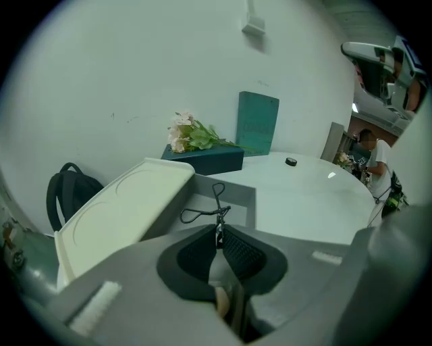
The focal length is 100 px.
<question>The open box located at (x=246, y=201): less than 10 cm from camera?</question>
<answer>No</answer>
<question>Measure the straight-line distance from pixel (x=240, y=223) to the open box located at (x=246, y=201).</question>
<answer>~4.4 cm</answer>
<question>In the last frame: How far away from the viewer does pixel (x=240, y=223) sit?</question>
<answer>~17.0 cm</answer>
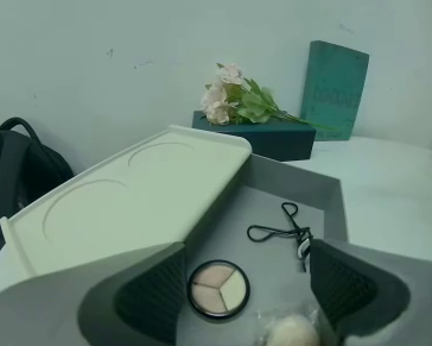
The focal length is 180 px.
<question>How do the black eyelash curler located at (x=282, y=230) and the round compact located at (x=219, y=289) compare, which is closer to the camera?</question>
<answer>The round compact</answer>
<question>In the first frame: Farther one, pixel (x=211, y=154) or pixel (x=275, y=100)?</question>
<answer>Pixel (x=275, y=100)</answer>
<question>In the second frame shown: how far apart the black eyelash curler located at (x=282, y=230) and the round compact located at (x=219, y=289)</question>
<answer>~9.8 cm</answer>
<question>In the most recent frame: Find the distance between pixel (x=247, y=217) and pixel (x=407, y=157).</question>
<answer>~52.5 cm</answer>
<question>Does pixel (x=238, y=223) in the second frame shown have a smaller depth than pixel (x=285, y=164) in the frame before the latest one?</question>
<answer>Yes</answer>
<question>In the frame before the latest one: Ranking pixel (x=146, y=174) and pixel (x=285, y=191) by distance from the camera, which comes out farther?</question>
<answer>Pixel (x=285, y=191)</answer>
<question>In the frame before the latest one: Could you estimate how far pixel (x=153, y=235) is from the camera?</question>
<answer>~11.1 cm</answer>
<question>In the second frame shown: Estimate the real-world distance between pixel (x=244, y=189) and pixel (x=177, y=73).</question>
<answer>~29.5 cm</answer>
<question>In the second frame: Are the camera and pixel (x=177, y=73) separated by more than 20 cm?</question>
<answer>Yes</answer>
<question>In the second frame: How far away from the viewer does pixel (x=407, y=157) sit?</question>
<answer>~33.7 cm</answer>
